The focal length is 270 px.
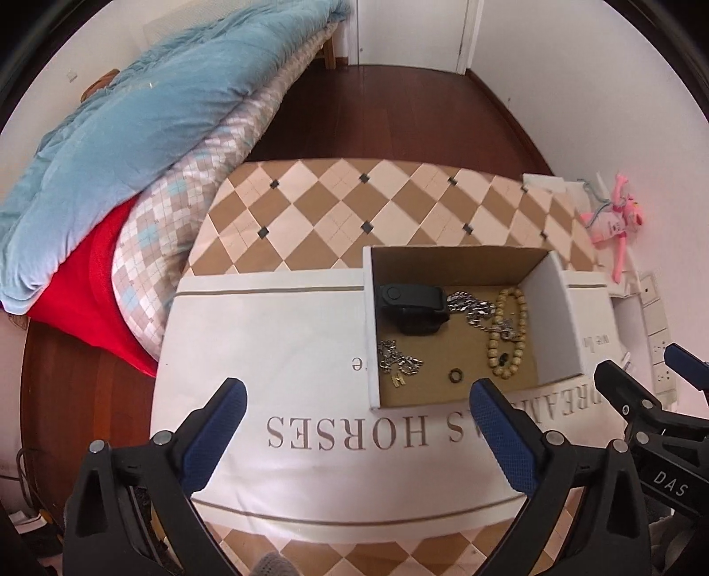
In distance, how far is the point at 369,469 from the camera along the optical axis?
203mm

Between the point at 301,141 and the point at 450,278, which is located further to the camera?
the point at 301,141

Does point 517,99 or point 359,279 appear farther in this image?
point 517,99

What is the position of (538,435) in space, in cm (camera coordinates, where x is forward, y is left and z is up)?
(6.5, -5.9, -4.3)

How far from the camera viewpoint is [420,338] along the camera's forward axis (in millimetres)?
248

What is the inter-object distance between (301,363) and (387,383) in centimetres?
8.0

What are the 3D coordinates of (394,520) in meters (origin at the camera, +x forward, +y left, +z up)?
(0.182, -0.033, -0.194)

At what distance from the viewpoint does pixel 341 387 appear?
233 mm

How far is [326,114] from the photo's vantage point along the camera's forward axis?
1166 millimetres

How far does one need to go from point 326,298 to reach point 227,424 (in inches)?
7.37

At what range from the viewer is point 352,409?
22.5 cm

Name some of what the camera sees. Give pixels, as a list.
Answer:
- thin charm necklace (399,366)
- small ring (455,377)

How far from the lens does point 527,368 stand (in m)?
0.231

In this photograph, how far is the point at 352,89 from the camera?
51.38 inches

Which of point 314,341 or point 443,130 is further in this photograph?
point 443,130

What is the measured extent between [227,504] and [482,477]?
0.797ft

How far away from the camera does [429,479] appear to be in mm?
197

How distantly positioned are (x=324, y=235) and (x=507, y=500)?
0.345 meters
